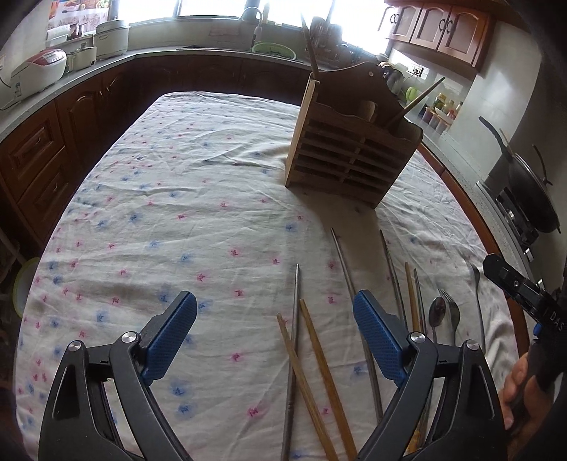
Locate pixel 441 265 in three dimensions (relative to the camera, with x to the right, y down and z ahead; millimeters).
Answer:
(260, 50, 262)

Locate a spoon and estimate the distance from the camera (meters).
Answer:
(436,314), 0.190 meters

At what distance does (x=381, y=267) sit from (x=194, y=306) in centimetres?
20.9

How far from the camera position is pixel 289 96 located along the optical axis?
3.896ft

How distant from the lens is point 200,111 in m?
0.383

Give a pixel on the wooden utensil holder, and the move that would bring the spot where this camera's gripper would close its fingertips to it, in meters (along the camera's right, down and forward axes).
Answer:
(348, 156), offset (0.091, -0.126, 0.110)

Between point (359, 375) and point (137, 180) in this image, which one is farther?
point (137, 180)

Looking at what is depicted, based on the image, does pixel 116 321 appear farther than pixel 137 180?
No

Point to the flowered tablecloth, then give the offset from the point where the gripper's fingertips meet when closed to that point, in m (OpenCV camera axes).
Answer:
[170,199], offset (-0.114, -0.072, 0.093)

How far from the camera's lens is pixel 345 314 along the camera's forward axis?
0.608 ft

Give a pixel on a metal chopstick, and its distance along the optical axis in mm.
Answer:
(293, 337), 163 mm

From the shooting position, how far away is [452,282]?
0.245 meters

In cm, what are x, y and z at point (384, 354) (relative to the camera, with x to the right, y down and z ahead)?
(4.5, 4.9, 7.1)

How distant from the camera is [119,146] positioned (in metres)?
0.267

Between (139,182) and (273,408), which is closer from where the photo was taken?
(273,408)

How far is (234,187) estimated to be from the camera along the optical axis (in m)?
0.256

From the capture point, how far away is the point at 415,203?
34.7 cm

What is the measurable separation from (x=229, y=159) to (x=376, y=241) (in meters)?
0.227

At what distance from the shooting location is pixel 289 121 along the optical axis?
1.391ft

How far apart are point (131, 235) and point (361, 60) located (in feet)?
6.706

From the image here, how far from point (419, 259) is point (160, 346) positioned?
1.023ft
